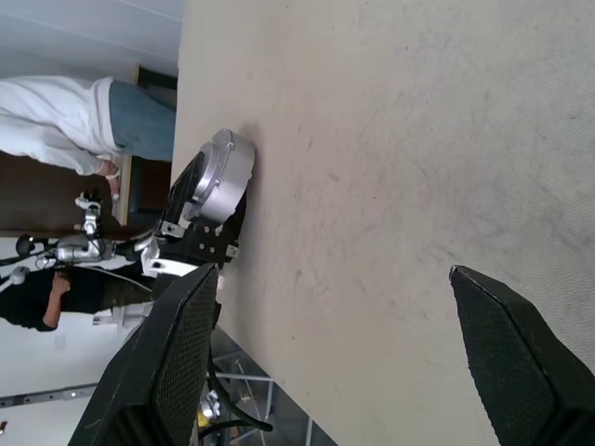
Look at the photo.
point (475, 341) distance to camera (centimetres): 8.8
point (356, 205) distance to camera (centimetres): 20.2
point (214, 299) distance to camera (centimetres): 10.0
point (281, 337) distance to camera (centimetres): 26.9
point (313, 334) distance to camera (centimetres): 23.3
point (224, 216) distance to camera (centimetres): 31.4
